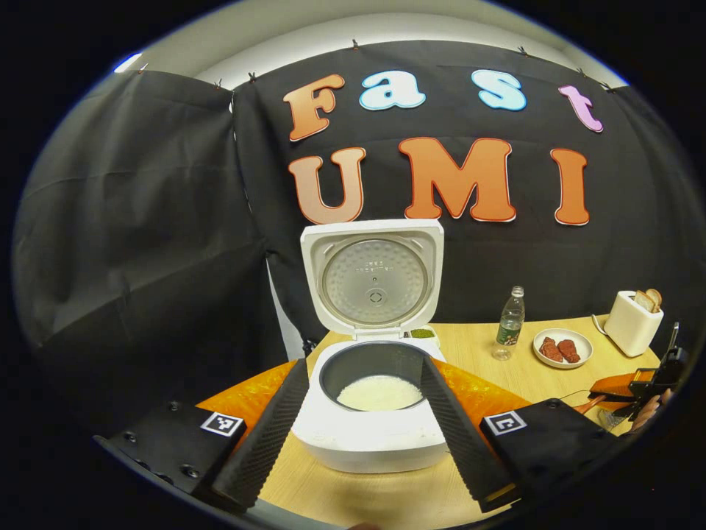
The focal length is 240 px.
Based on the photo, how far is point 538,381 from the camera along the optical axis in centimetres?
36.1

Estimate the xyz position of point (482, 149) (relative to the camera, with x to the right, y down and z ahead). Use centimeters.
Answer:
(38.7, -39.8, 55.3)

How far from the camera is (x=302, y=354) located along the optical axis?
3.970ft

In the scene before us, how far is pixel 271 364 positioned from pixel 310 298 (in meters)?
0.436

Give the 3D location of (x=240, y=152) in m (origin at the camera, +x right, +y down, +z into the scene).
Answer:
(-0.529, -0.594, 0.890)

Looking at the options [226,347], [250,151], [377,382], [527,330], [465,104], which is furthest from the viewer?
[250,151]

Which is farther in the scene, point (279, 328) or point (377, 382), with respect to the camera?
point (279, 328)

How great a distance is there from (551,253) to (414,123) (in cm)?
65.1

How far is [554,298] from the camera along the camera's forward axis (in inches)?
22.95

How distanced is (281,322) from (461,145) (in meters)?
1.153

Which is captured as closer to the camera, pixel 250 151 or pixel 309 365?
pixel 309 365

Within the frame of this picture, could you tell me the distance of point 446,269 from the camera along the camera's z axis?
0.723 metres

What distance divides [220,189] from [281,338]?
0.862 metres

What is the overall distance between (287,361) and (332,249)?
1.052m

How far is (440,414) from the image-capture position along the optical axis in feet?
0.310

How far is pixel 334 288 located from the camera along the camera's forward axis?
43.4 cm

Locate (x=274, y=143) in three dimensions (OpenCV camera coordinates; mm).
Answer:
(-343, -598, 858)

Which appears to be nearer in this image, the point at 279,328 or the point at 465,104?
the point at 465,104

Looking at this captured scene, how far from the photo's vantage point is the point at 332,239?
1.256 feet

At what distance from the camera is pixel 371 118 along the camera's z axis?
0.665 metres

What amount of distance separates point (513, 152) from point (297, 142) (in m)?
0.786

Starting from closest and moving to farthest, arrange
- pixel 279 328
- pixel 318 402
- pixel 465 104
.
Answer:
pixel 318 402
pixel 465 104
pixel 279 328

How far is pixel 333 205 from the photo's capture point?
844mm
